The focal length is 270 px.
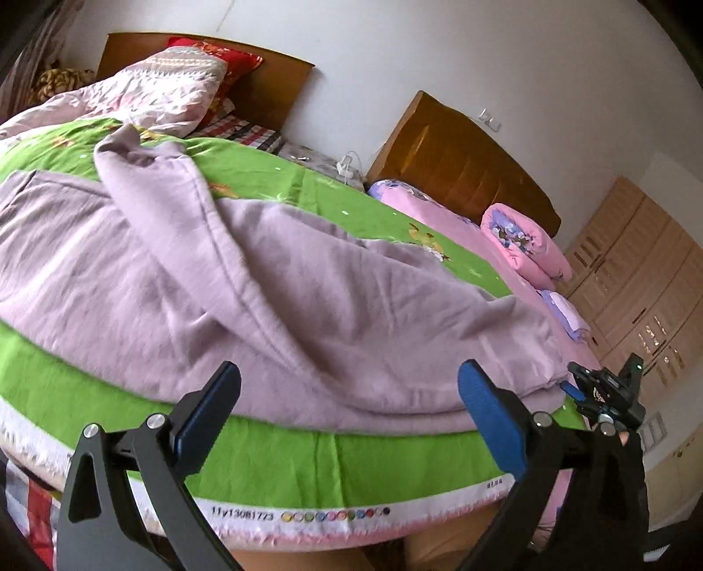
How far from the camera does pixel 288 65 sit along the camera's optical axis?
107.7cm

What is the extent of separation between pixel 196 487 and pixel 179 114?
42.52 inches

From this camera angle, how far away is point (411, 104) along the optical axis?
132.7 cm

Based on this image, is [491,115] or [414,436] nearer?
[414,436]

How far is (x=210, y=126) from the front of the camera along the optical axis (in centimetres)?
95.5

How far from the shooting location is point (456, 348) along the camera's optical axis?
0.302 m

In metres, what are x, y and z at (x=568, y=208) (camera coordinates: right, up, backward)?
(2.118, 0.786, -1.929)

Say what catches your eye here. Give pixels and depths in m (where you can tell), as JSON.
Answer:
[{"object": "pink bed", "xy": [444, 220]}, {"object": "green sheet", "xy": [308, 457], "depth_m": 0.140}, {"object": "rolled pink quilt", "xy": [523, 237], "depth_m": 1.373}, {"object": "wardrobe", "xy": [646, 272]}]

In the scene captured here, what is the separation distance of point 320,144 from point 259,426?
5.341ft

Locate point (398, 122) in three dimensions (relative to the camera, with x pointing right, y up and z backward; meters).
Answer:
(0.289, 1.009, -1.408)

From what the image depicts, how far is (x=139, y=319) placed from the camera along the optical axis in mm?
142

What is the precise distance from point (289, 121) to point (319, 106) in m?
0.195

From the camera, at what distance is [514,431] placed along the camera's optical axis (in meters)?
0.062

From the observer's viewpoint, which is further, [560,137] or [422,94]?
[560,137]

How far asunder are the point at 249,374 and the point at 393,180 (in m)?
1.472

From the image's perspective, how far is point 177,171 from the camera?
0.266 meters

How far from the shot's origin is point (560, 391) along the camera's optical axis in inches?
14.54

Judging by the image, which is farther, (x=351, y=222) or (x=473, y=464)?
(x=351, y=222)
